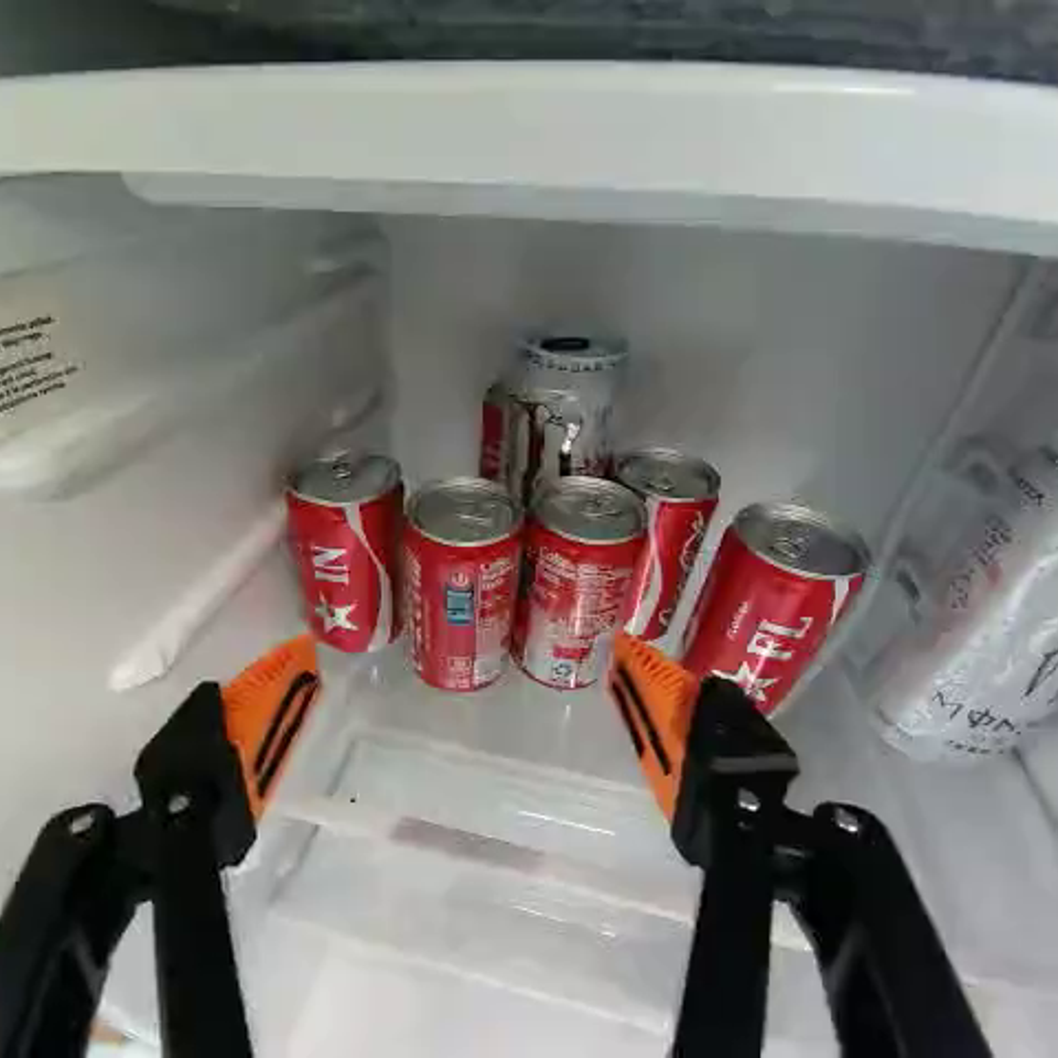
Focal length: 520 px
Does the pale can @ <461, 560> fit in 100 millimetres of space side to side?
yes
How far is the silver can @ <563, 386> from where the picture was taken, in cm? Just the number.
25.5
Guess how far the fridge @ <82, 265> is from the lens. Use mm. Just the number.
151
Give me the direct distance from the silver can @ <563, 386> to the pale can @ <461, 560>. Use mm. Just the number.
103
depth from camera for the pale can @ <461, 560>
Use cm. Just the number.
22.2
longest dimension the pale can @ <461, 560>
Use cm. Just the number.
10.6
